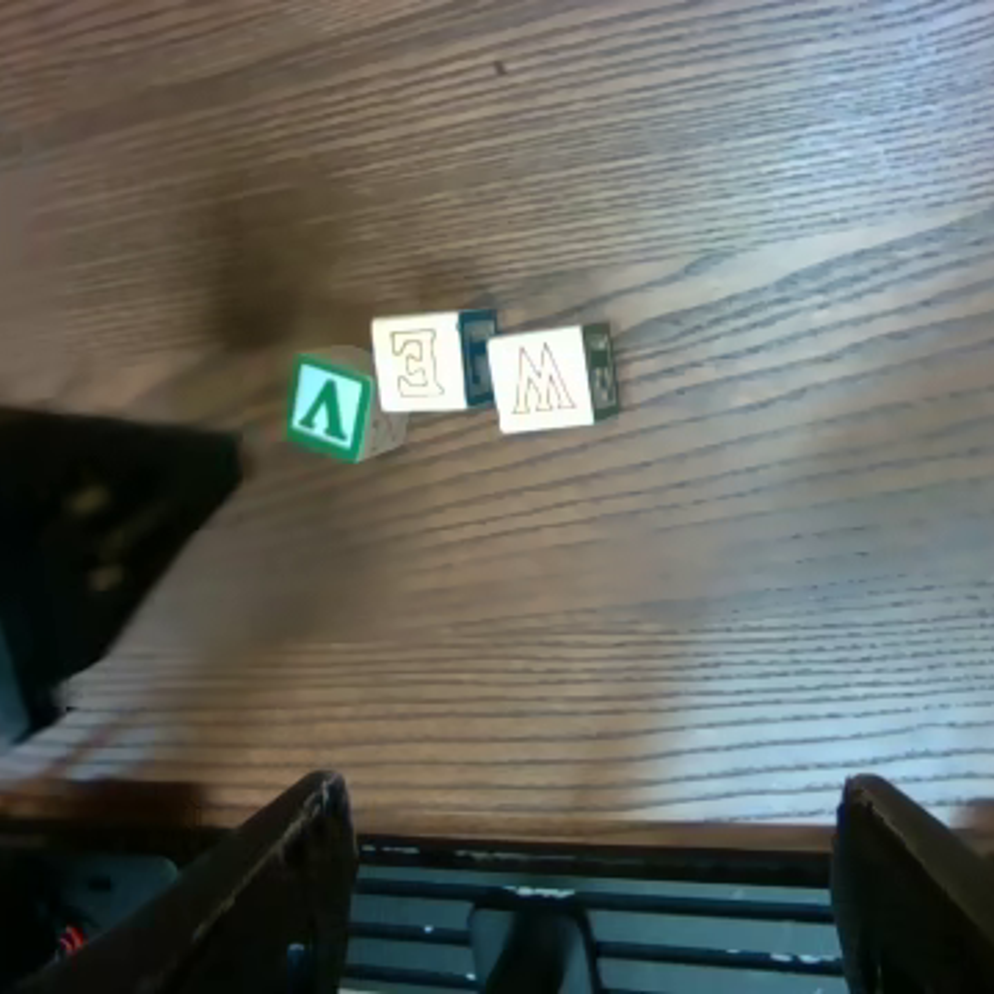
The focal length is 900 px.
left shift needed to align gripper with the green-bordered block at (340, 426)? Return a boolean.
true
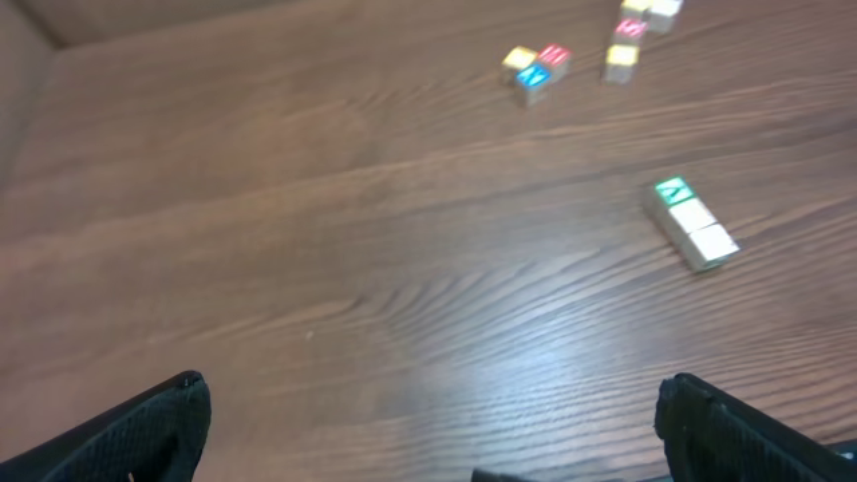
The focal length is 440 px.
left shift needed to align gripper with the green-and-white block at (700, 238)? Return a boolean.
false
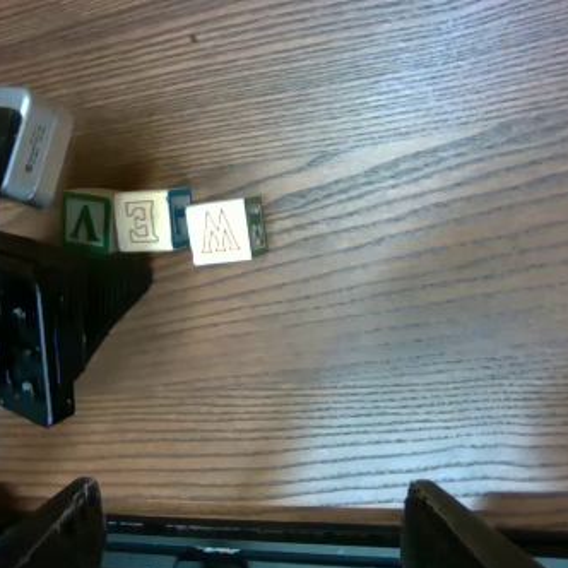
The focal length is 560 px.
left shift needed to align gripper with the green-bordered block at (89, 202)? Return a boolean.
true
